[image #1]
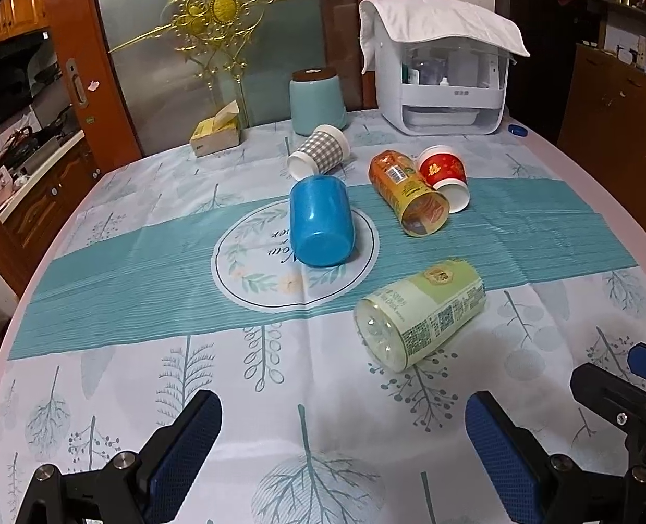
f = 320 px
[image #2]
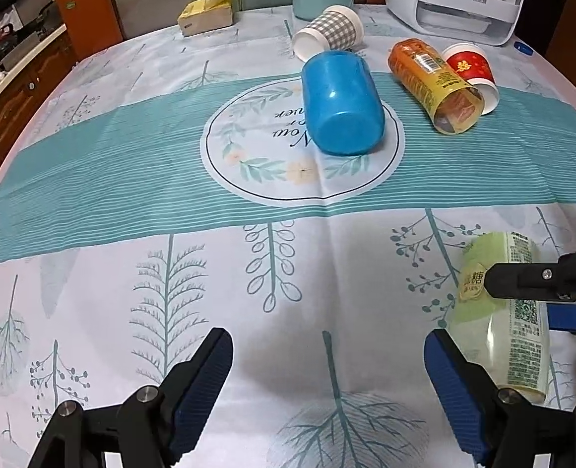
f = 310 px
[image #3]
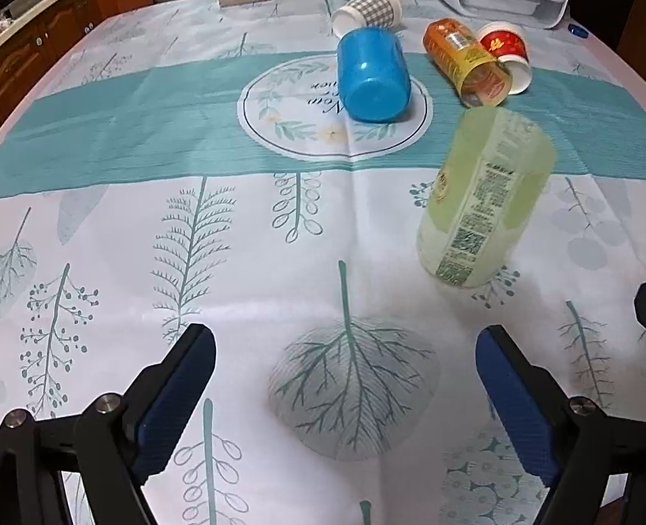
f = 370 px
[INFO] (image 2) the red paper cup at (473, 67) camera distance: 26.6 cm
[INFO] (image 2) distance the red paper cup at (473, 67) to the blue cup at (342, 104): 19.3 cm
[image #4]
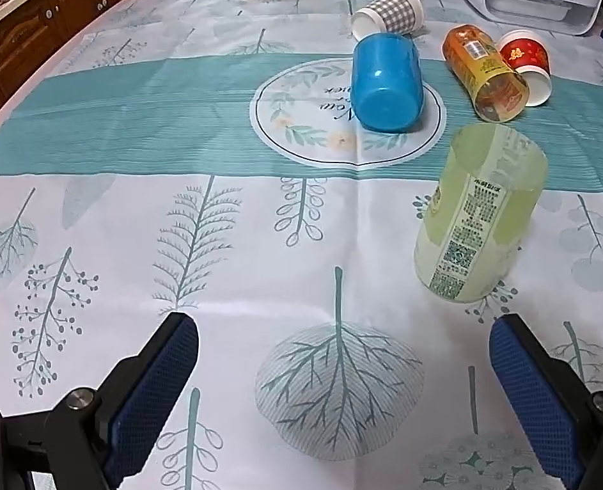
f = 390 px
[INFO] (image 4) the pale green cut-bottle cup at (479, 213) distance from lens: 18.7 cm
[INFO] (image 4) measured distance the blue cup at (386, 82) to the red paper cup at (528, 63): 18.2 cm
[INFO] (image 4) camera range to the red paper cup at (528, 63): 34.4 cm
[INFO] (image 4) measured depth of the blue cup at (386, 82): 32.0 cm
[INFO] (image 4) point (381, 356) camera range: 23.2 cm
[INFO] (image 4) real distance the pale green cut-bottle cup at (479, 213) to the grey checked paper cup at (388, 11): 37.0 cm
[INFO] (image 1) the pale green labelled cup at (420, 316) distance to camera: 22.3 cm
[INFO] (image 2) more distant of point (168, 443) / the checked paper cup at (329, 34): The checked paper cup at (329, 34)
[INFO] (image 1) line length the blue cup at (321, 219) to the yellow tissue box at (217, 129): 44.2 cm
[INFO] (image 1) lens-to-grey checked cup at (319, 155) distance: 46.0 cm
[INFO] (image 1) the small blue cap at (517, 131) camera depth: 61.6 cm
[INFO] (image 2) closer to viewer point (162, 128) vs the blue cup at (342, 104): The blue cup at (342, 104)
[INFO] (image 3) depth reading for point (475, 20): 49.6 cm
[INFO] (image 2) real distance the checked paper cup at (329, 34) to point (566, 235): 35.8 cm
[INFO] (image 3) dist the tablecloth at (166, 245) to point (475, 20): 61.3 cm
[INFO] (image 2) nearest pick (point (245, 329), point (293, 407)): Point (293, 407)
